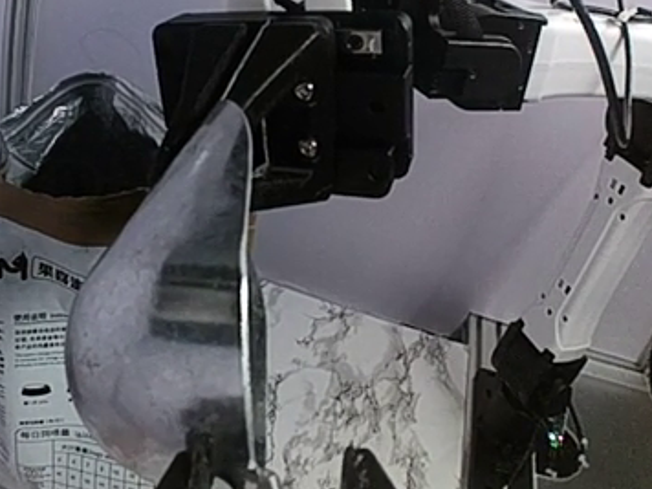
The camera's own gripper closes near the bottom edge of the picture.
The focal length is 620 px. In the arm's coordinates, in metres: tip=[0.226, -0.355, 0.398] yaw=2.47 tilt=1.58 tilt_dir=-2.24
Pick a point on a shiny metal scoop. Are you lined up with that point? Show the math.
Shiny metal scoop: at (167, 334)
Going straight down, the gripper lands at: (275, 476)
Gap right in the picture: about -0.022 m
Gap up in the picture: about 0.016 m
Picture right, in the arm's axes = (cos(yaw), sin(yaw)) = (cos(2.47), sin(2.47)) = (-0.783, 0.622)
Picture up, in the arm's axes = (-sin(yaw), cos(yaw)) = (-0.622, -0.783)
Move = gap right * picture right + gap up * picture up = -0.022 * (-0.783, 0.622) + 0.016 * (-0.622, -0.783) = (0.007, -0.026) m
New position = tip + move = (0.226, -0.355) + (0.007, -0.026) = (0.233, -0.381) m
Distance to move = sqrt(0.007^2 + (-0.026)^2) = 0.027 m
Lined up (within 0.02 m)? 0.027 >= 0.02, so no
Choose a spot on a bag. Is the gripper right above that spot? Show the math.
Bag: at (68, 180)
Going straight down, the gripper lands at: (275, 476)
Gap right in the picture: about -0.117 m
Gap up in the picture: about 0.306 m
Picture right, in the arm's axes = (cos(yaw), sin(yaw)) = (cos(2.47), sin(2.47)) = (-0.783, 0.622)
Picture up, in the arm's axes = (-sin(yaw), cos(yaw)) = (-0.622, -0.783)
Move = gap right * picture right + gap up * picture up = -0.117 * (-0.783, 0.622) + 0.306 * (-0.622, -0.783) = (-0.099, -0.312) m
New position = tip + move = (0.226, -0.355) + (-0.099, -0.312) = (0.127, -0.667) m
Distance to move = sqrt((-0.099)^2 + (-0.312)^2) = 0.327 m
Lined up (within 0.02 m)? 0.327 >= 0.02, so no
